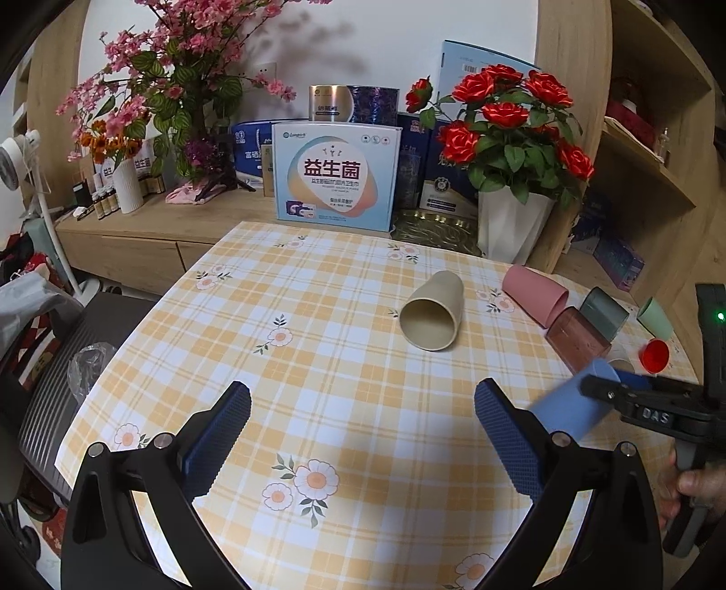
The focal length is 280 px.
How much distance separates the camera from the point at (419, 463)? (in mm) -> 226 mm
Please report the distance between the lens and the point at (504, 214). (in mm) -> 466 mm
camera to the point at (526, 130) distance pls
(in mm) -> 322 mm
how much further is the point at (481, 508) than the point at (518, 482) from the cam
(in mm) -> 121 mm
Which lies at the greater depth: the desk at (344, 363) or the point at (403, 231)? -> The point at (403, 231)
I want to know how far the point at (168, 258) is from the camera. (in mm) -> 636 mm
